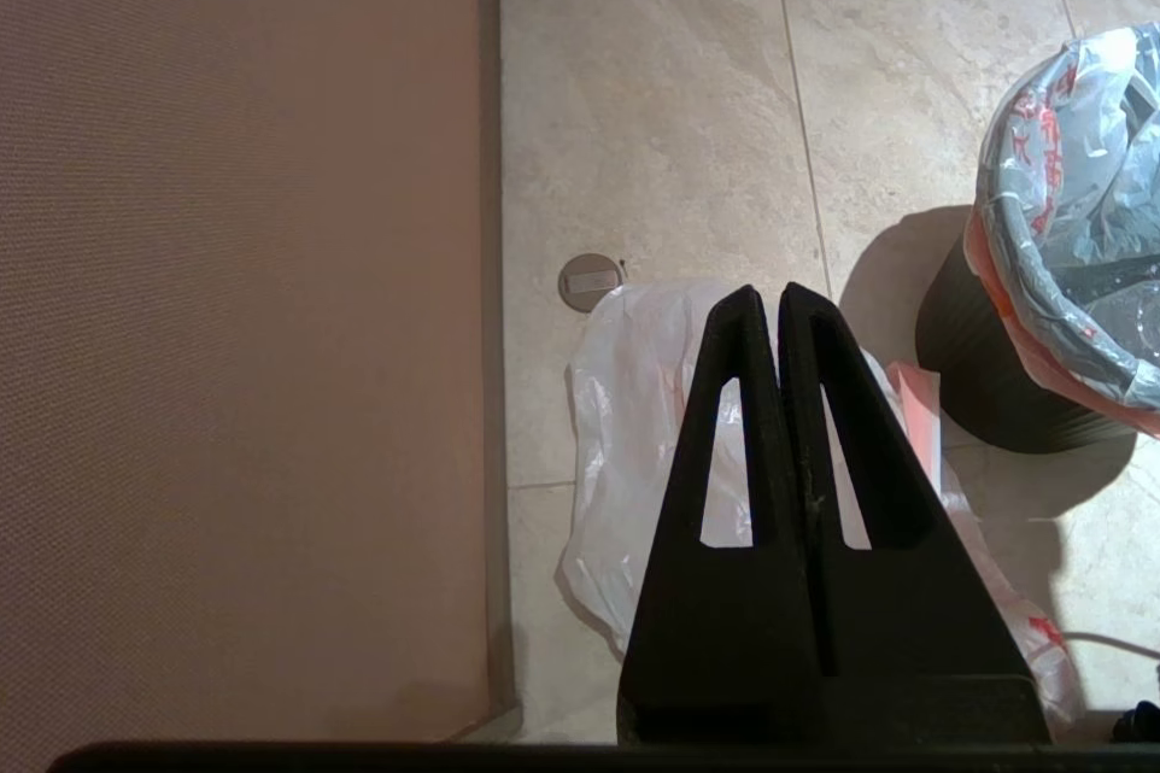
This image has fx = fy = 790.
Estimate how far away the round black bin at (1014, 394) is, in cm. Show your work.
True span ≈ 17.5 cm
Opposite edges: (925, 296), (1064, 449)
Span in pixels = √((1064 - 925)² + (449 - 296)²) = 207 px
Depth = focal length × true span / span in pixels = 790 × 17.5 / 207 = 66.8 cm
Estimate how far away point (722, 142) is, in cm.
80.7
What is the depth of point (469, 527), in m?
0.556
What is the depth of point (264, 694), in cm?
31.2
